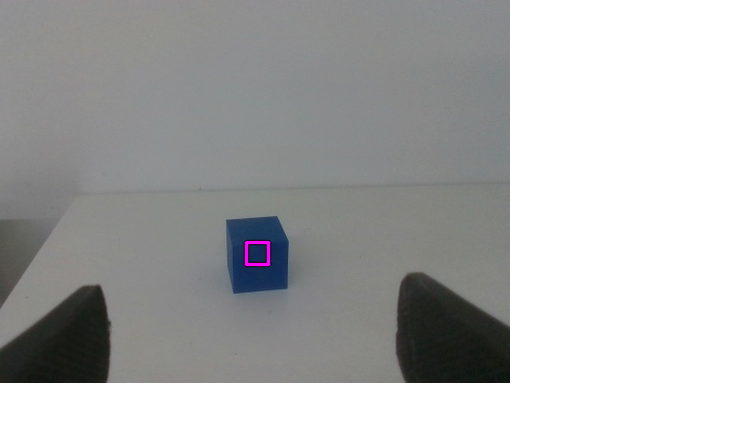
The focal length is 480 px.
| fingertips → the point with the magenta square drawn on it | 12.7 inches |
